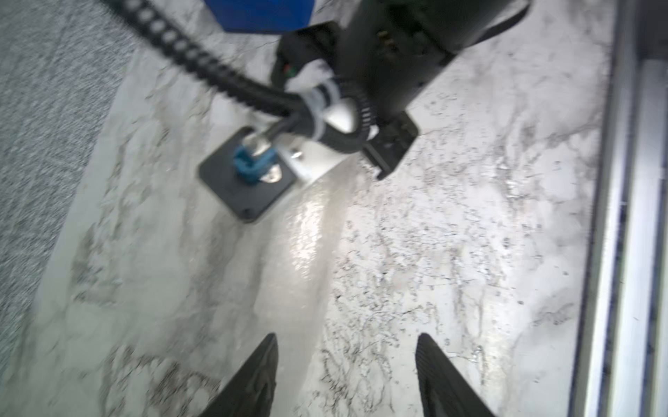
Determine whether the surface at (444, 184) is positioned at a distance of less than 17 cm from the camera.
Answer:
no
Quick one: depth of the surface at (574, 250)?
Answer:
Close to 22.4 cm.
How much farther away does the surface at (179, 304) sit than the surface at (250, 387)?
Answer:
by 23.6 cm
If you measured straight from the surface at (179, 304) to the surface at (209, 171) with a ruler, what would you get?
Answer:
Just about 28.0 cm.
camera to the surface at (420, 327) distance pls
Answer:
The camera is 24.1 cm from the surface at (420, 327).
